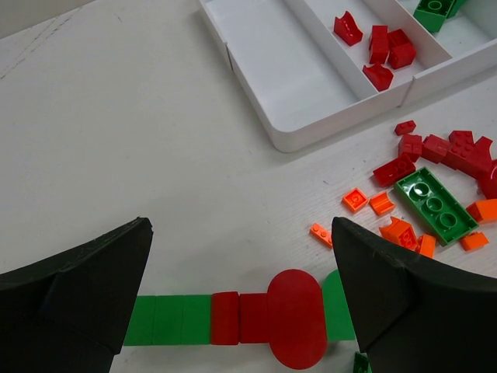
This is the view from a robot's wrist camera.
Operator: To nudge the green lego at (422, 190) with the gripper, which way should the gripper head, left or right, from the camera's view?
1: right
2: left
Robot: 1: right
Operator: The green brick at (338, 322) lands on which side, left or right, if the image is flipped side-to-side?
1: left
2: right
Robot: 1: left
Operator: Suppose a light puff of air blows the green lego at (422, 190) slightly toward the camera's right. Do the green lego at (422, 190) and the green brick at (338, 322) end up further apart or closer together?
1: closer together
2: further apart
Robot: 2: further apart
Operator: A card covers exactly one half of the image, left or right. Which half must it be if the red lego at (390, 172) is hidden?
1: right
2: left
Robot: 1: right
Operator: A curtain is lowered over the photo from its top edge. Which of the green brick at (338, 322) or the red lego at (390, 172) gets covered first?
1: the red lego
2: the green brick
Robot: 1: the red lego
